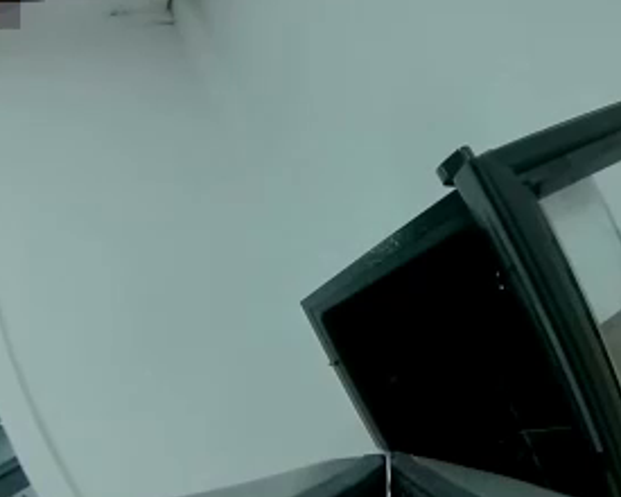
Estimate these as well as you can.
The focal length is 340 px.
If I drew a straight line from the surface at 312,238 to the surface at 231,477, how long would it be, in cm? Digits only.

73.9

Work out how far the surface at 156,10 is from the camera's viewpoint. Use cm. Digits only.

148.8

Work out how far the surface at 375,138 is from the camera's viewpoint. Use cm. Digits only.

80.2

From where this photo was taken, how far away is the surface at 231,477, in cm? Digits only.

86.5

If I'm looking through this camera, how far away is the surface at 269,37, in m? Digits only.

1.040

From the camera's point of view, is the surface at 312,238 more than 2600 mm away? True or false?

False

